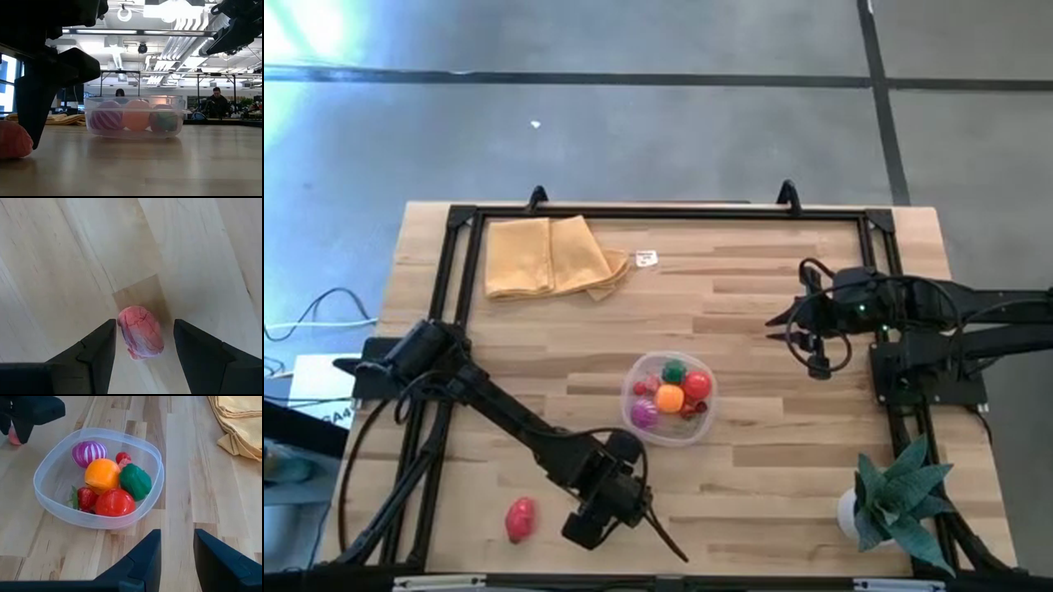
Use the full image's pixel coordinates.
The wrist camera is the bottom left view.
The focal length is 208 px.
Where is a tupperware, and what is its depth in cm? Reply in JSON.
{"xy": [54, 505], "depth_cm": 27.4}
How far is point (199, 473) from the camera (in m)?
0.387
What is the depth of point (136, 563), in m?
0.068
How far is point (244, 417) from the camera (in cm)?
50.8
